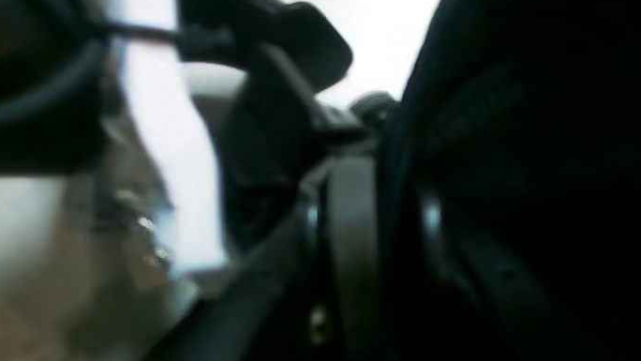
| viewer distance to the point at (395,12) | 23.5 cm |
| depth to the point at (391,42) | 23.1 cm |
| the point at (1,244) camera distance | 21.9 cm |
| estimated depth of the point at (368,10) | 23.7 cm |
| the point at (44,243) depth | 21.6 cm |
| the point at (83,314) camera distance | 20.6 cm |
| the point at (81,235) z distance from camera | 21.4 cm |
